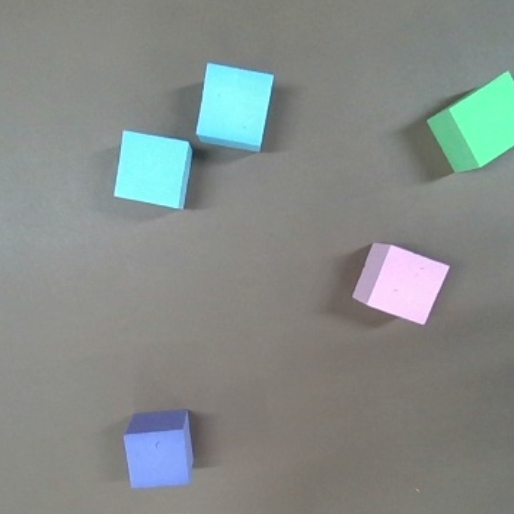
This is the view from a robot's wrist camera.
Query: If the light blue foam cube at [157, 439] were pushed directly away from the centre of the photo, which way would it move in the image, left or right?
A) left
B) right
Result: A)
Query: Suppose wrapping paper unrolled sideways across the frame reached the green cube at [475, 130] first and the light blue foam cube at [157, 439] second. Which edge, right or left, did it start at?
A) right
B) left
Result: A)
Query: Scanning sideways across the image, starting from which edge, left or right, would the pink block at [399, 283] turn up later?
A) left
B) right
Result: A)
Query: Which side should I shove the pink block at [399, 283] from, left or right, so it slides out of the frame across the closer side edge?
A) left
B) right
Result: A)
